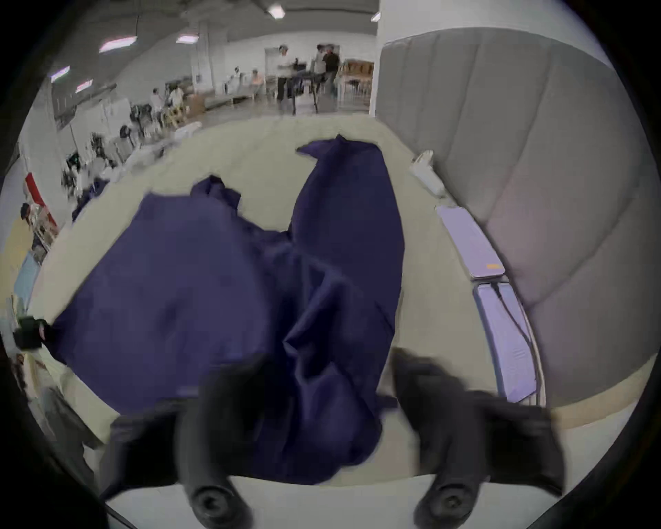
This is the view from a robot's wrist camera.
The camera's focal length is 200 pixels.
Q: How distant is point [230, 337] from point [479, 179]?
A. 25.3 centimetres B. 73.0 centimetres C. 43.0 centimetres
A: C
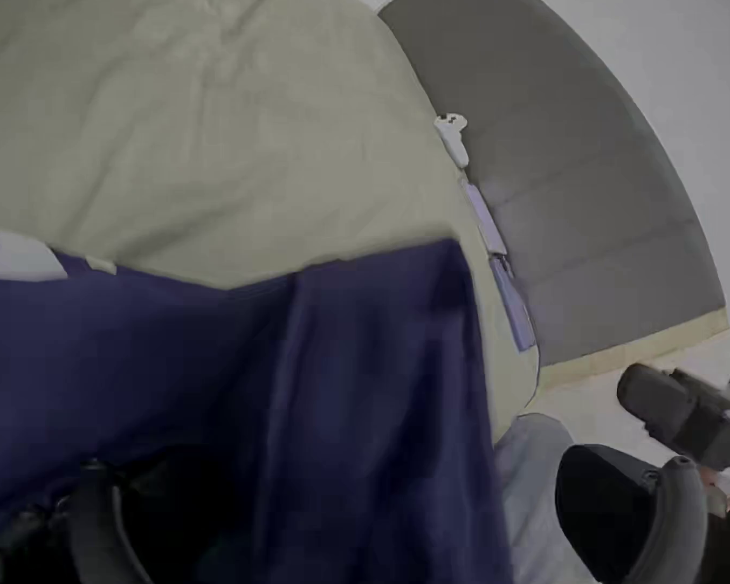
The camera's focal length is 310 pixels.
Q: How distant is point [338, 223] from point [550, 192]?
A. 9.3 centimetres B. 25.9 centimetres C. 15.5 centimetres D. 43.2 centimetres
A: D
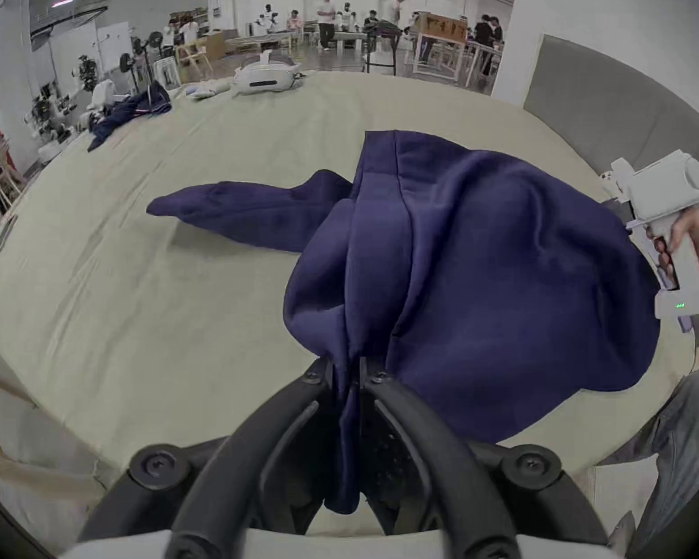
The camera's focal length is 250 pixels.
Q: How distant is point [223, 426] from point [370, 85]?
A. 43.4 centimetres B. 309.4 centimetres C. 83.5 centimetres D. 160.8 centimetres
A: C
